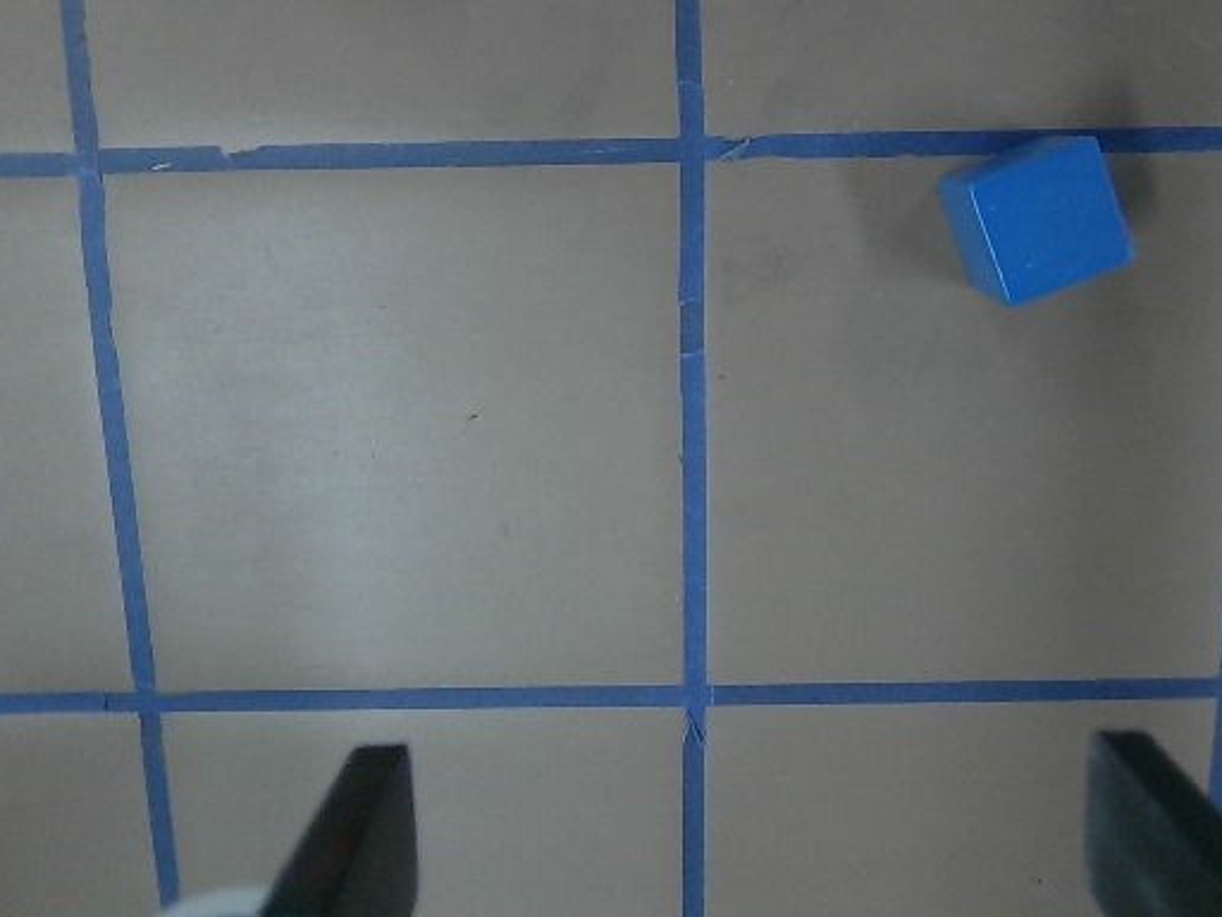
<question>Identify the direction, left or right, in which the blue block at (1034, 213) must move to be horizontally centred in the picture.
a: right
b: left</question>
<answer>b</answer>
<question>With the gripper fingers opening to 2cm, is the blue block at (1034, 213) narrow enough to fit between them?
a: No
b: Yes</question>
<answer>a</answer>
